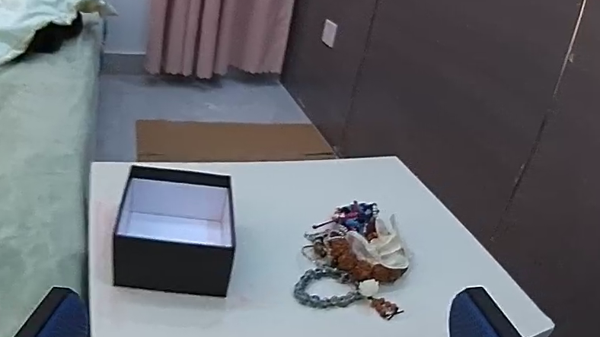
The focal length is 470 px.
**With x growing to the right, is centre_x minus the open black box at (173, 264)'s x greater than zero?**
yes

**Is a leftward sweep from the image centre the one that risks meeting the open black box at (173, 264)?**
yes

